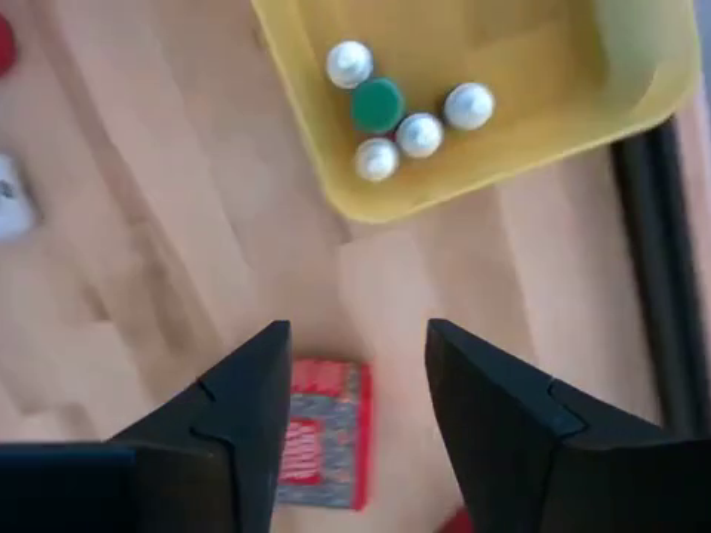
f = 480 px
Is the closest approach of the TCP's axis to the small white-tipped bottle @ <350, 57> within 3 cm? Format: JSON
=> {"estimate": false}
If the hand keeps moving straight where it points, how far until the fingertips are level with the white-capped bottle @ <419, 135> (cm)? Format: JSON
=> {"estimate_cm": 9.3}
Along the gripper's pointing direction, would the yellow tray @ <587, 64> lie beyond a 8.1 cm advance? Format: JSON
=> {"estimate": true}
